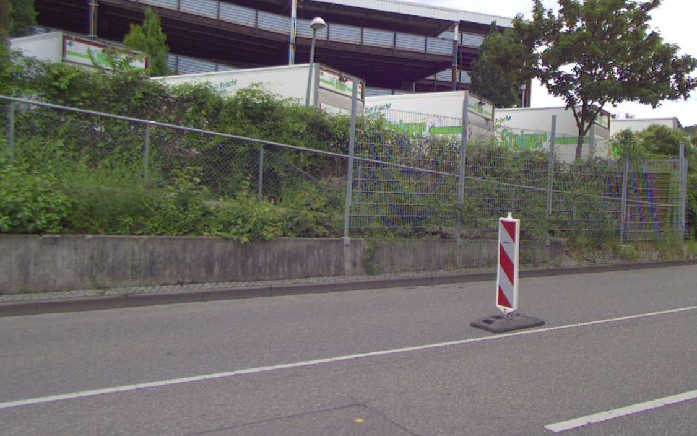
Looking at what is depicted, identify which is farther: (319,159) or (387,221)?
(319,159)

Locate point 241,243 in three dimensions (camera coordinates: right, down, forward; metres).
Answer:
(-1.64, 0.36, 9.60)

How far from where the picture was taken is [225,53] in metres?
50.5

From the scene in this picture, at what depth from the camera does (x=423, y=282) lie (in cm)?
1029

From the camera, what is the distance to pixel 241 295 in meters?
8.72

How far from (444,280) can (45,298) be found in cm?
602

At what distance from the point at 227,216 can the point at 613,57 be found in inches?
473

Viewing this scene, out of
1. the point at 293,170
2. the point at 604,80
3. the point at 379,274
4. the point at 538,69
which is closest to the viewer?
the point at 379,274

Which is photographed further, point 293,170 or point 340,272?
point 293,170

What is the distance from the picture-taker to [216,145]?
12801 mm

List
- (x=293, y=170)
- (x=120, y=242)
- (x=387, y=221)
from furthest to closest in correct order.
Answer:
(x=293, y=170), (x=387, y=221), (x=120, y=242)

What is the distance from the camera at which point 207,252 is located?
9.35 meters

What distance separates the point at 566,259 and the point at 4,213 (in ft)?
33.7

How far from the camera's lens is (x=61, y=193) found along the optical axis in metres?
9.00

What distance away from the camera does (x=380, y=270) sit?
1050 centimetres

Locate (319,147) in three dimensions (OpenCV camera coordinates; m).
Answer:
(-0.64, -1.51, 13.62)

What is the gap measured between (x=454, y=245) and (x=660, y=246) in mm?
6518

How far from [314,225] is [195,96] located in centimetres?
425

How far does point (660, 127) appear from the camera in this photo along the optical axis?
20982 mm

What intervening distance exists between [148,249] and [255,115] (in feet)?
16.2

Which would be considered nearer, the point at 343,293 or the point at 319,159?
the point at 343,293

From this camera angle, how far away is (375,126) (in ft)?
46.3

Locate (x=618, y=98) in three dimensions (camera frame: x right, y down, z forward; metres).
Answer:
(8.49, -3.61, 18.51)
